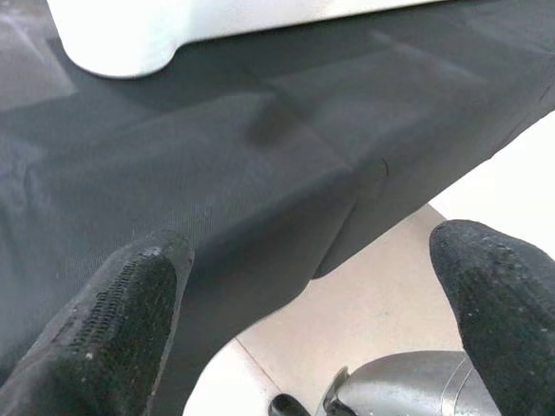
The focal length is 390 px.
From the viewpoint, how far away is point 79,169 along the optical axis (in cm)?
18.5

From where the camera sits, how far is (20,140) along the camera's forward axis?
0.187m

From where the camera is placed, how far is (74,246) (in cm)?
16.4

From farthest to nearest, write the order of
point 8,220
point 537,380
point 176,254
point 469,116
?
point 469,116, point 8,220, point 176,254, point 537,380

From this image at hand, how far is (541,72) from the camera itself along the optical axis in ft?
1.131

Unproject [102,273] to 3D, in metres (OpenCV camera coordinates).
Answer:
(-0.034, 0.013, 0.077)

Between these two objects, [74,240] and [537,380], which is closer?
[537,380]

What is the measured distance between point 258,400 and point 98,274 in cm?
79.3

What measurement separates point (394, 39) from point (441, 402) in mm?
308

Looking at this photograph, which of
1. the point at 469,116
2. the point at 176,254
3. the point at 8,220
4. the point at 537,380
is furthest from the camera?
the point at 469,116

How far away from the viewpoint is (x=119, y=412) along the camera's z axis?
0.209 feet

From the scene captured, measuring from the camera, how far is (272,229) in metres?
0.199

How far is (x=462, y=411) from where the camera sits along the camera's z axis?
1.032 ft

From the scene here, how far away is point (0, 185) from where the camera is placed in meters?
0.172

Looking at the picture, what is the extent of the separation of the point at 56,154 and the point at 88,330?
5.95 inches

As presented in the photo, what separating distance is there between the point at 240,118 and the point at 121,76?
7.5cm

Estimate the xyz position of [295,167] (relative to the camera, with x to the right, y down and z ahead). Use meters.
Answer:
(0.010, -0.023, 0.217)

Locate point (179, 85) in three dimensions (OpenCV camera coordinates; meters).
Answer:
(-0.059, -0.073, 0.232)

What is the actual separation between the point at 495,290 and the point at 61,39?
249 mm

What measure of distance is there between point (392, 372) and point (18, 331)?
348mm

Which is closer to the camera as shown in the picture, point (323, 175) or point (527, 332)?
point (527, 332)

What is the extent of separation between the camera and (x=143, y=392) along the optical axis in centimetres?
7.2

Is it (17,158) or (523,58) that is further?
(523,58)
